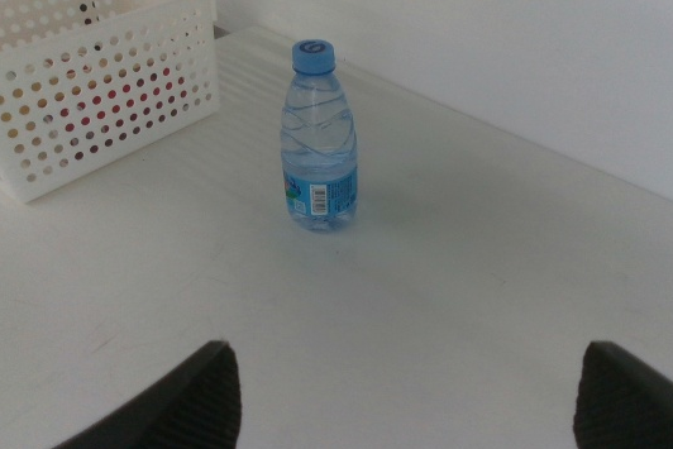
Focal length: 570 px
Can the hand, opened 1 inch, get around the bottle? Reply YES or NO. NO
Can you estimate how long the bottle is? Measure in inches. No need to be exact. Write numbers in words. seven inches
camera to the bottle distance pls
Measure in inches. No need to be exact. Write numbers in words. eighteen inches
